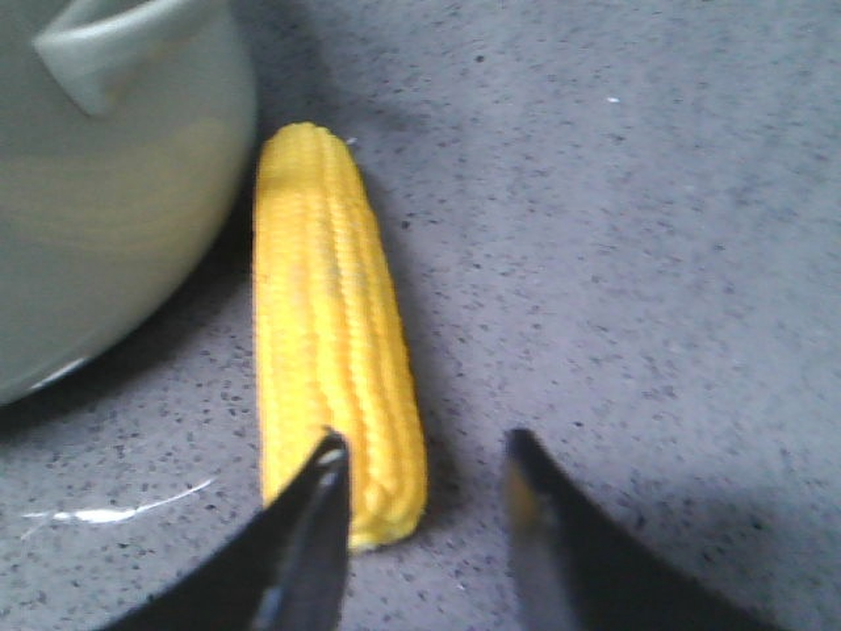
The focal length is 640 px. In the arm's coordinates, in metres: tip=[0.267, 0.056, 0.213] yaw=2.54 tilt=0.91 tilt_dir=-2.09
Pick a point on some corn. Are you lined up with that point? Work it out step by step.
Corn: at (329, 329)
Where the gripper would land if it went straight down: (465, 569)
Gap right in the image: about -0.034 m
Gap up in the image: about 0.060 m
Image right, in the arm's axes = (cos(yaw), sin(yaw)) = (cos(2.54), sin(2.54)) = (-0.824, 0.566)
Image up, in the arm's axes = (-sin(yaw), cos(yaw)) = (-0.566, -0.824)
Move = gap right * image right + gap up * image up = -0.034 * (-0.824, 0.566) + 0.060 * (-0.566, -0.824) = (-0.006, -0.069) m
New position = tip + move = (0.267, 0.056) + (-0.006, -0.069) = (0.261, -0.013) m
Length of the move = sqrt((-0.006)^2 + (-0.069)^2) = 0.069 m
Lined up (within 0.02 m)? 0.069 >= 0.02, so no
